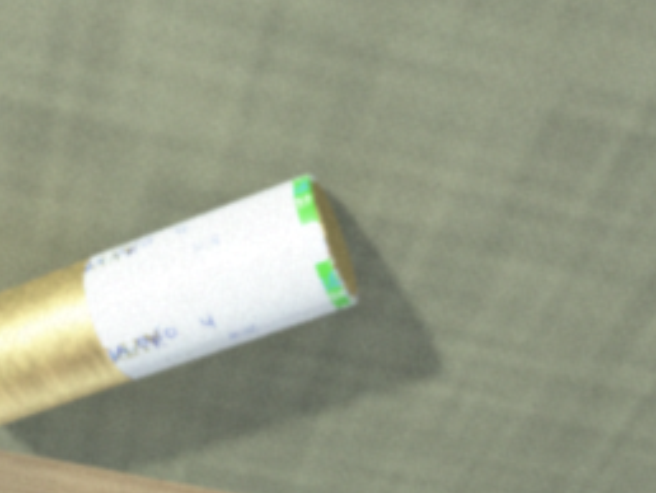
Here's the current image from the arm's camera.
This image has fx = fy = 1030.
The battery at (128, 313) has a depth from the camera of 13.5 centimeters.
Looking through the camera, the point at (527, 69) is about 13.9 centimeters away.
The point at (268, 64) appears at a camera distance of 13.5 centimeters.
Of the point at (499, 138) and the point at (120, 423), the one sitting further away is the point at (120, 423).
